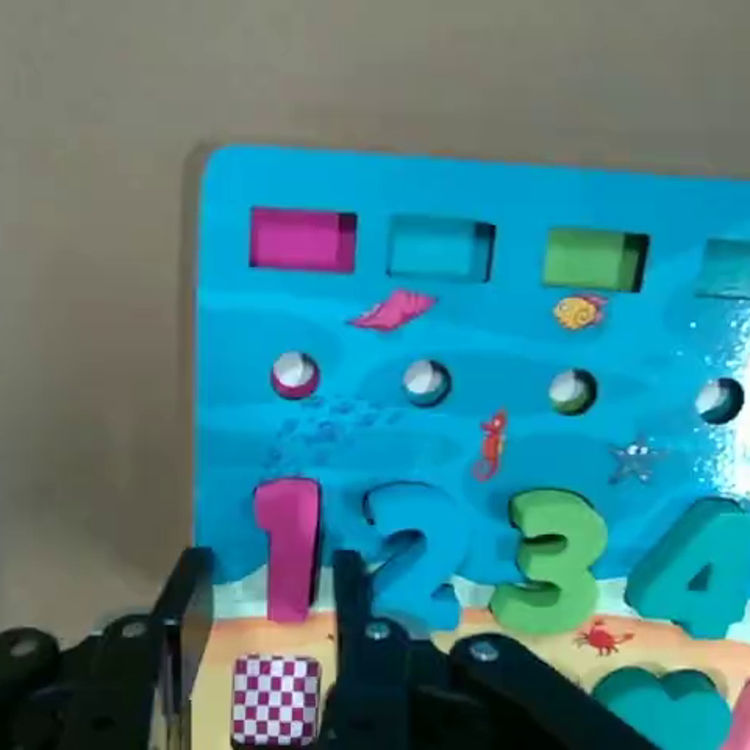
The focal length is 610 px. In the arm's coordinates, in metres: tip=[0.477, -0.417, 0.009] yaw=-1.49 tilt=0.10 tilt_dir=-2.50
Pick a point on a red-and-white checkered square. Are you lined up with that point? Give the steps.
Red-and-white checkered square: at (275, 696)
Going straight down, the gripper lands at: (275, 577)
Offset right in the image: about -0.001 m
Offset up in the image: about -0.039 m
Image right, in the arm's axes = (cos(yaw), sin(yaw)) = (cos(-1.49), sin(-1.49)) = (0.081, -0.997)
Image up, in the arm's axes = (-sin(yaw), cos(yaw)) = (0.997, 0.081)
Move = offset right * image right + offset up * image up = -0.001 * (0.081, -0.997) + (-0.039) * (0.997, 0.081) = (-0.039, -0.002) m
Goal = tip + move = (0.477, -0.417) + (-0.039, -0.002) = (0.438, -0.419) m
Length of the move = sqrt((-0.039)^2 + (-0.002)^2) = 0.039 m
Lined up (within 0.02 m)? 0.039 >= 0.02, so no
